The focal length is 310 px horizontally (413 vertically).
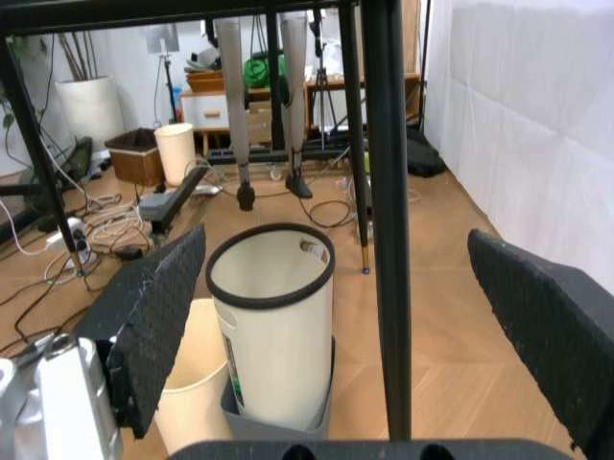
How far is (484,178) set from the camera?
1.439 m

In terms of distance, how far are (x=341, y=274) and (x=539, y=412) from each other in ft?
2.314

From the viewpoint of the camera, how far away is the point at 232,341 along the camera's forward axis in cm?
50.4

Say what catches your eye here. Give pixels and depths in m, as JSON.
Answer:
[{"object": "black table leg", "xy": [386, 220], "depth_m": 0.406}]

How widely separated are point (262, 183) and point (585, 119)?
162.6 cm

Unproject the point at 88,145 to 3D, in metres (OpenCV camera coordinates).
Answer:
(-1.670, -0.497, 2.381)

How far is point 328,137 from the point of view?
2.249 metres

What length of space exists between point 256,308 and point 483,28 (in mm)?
1468

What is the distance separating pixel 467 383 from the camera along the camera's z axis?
0.866 m

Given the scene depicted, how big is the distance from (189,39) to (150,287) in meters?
2.923

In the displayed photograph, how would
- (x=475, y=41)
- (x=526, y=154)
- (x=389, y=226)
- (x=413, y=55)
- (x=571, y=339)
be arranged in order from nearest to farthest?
(x=571, y=339) → (x=389, y=226) → (x=526, y=154) → (x=475, y=41) → (x=413, y=55)

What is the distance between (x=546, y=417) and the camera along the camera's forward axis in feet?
2.564

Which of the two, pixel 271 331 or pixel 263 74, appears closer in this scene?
pixel 271 331

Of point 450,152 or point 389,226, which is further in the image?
point 450,152

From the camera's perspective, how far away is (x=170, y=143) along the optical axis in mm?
2019

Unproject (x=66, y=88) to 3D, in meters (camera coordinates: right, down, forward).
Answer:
(-1.785, -0.799, 2.307)

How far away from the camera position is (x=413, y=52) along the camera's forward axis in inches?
88.14

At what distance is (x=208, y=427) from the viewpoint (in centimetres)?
64.4
